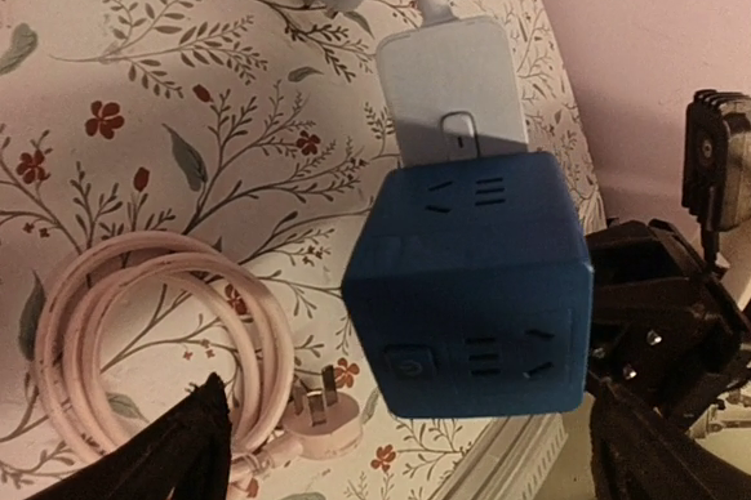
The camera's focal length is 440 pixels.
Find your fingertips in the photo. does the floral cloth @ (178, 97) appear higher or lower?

The floral cloth @ (178, 97) is higher in the photo.

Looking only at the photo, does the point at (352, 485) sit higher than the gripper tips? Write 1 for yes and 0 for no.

0.

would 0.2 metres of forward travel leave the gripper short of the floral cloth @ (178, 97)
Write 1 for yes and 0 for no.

0

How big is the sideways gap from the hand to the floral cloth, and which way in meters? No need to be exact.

Measured left/right from the fingertips, the floral cloth sits 0.10 metres to the left.

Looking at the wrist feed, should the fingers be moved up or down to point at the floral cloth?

Judging by the wrist camera, the tool tip reaches alignment with the floral cloth by moving up.

